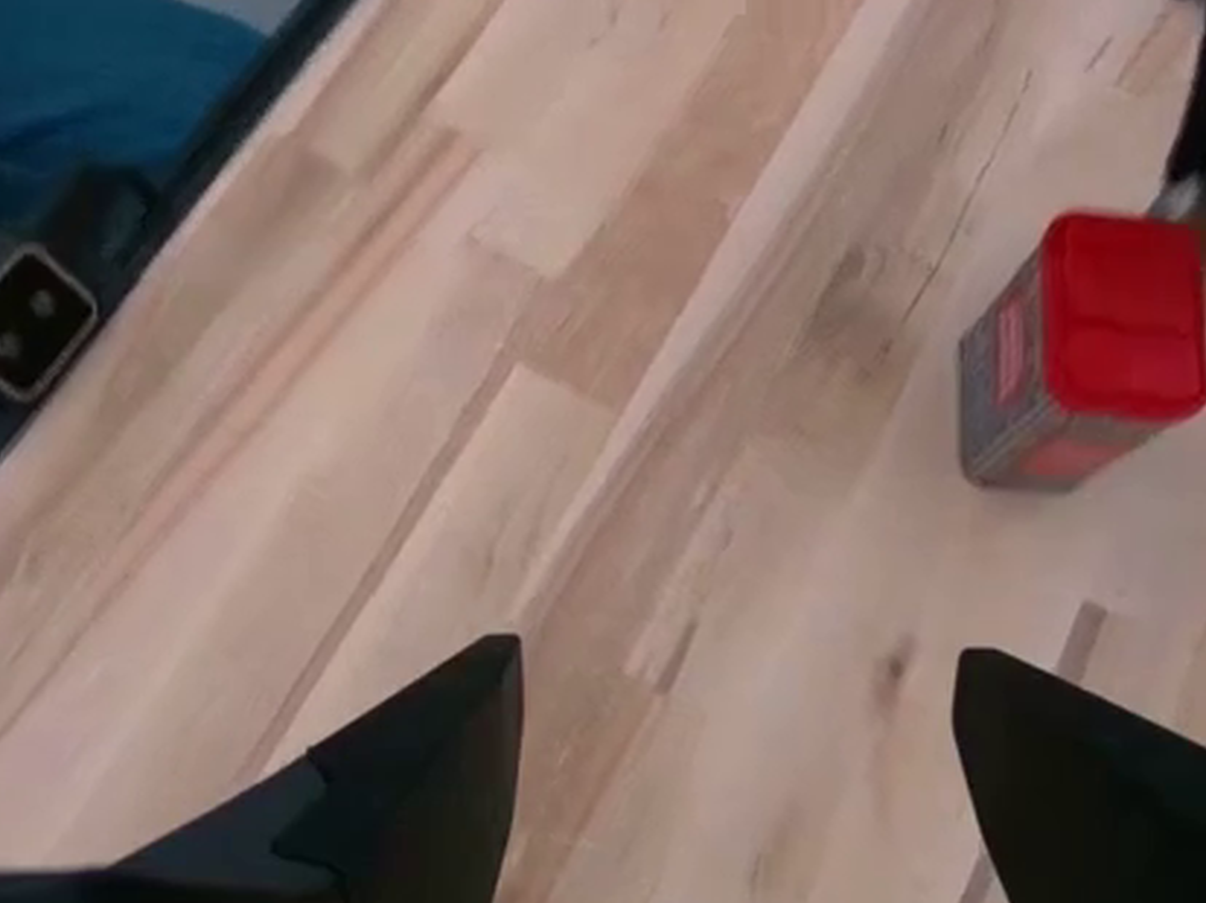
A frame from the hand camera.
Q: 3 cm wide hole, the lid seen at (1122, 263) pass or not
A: no
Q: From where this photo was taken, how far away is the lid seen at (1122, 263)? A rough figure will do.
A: 28 cm
